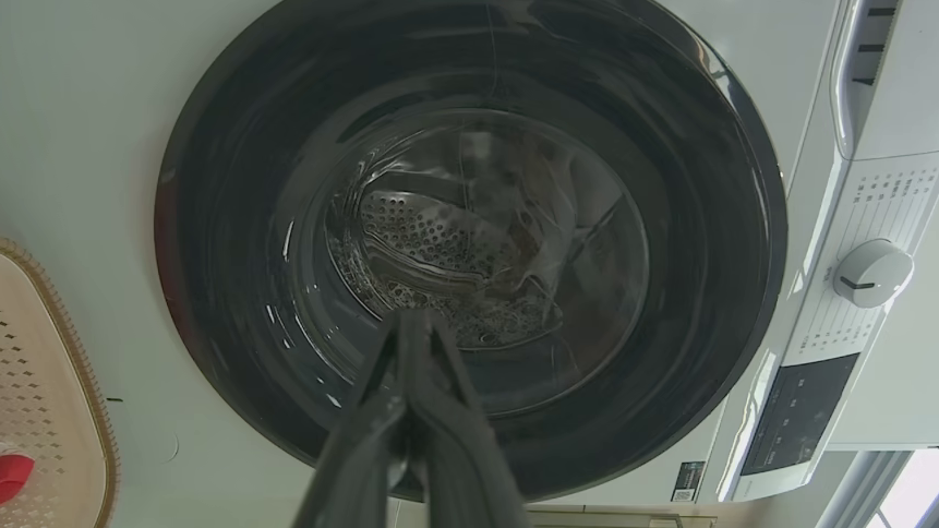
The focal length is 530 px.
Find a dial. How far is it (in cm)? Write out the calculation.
Position in the image: (873, 274)
Opposite edges: (850, 302), (891, 243)
Size in pixels = sqrt((891 - 850)^2 + (302 - 243)^2) = 72 px
True size: about 5.3 cm
Distance from the camera = focal length * true size / size in pixels = 530 * 5.3 / 72 = 39.0 cm
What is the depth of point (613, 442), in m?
0.478
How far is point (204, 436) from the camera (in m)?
0.573
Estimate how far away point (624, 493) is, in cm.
55.3
